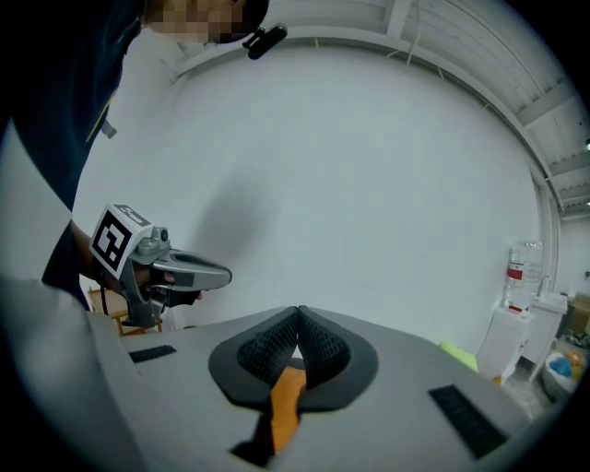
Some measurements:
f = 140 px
What's the depth of the point at (292,241) in this frame?
A: 768 millimeters
B: 511 millimeters
Answer:
B: 511 millimeters
Estimate the real-world distance between the point at (414,233) and the point at (315,209).
A: 707 millimeters
B: 414 millimeters
Answer:
B: 414 millimeters
Could you estimate how far the point at (315,209) is from the camera?
A: 268 millimeters
B: 510 millimeters
C: 141 millimeters
Answer:
B: 510 millimeters
